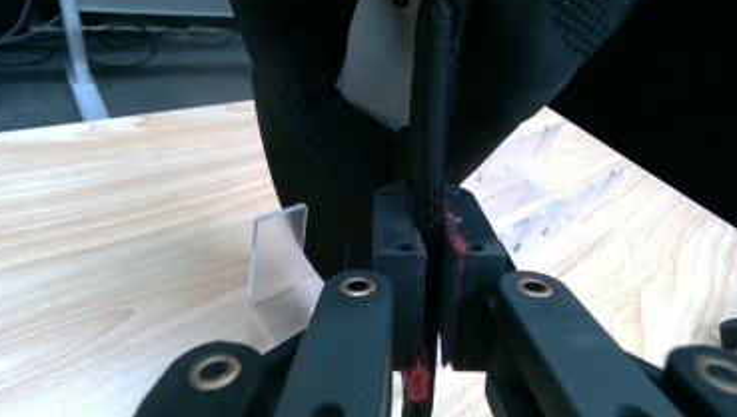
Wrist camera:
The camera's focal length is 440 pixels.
<question>I want to know how far pixel column 38, row 130 is from the camera. Reply in plain English.</question>
<answer>Looks like 30.6 cm.</answer>
<question>Could you work out the distance between pixel column 20, row 52 and pixel column 154, row 150? Reply in plain English.</question>
<answer>Estimated: 161.4 cm.</answer>
<question>need distance pixel column 412, row 312 to pixel column 402, row 296
Reply in plain English.</question>
<answer>About 0.4 cm apart.</answer>
<question>So how far away from us is pixel column 472, row 282 in this picture? Reply in plain English.</question>
<answer>Its depth is about 7.9 cm.</answer>
<question>Of the two, pixel column 154, row 150 and pixel column 486, row 232, which one is farther back? Reply in plain English.</question>
<answer>Pixel column 154, row 150 is deeper.</answer>
<question>what is distance of pixel column 412, row 312 to the camera
Reply in plain English.</question>
<answer>That's 8.1 cm.</answer>
<question>What distance separates pixel column 20, row 52 from the camera? Reply in plain English.</question>
<answer>Maybe 147.0 cm.</answer>
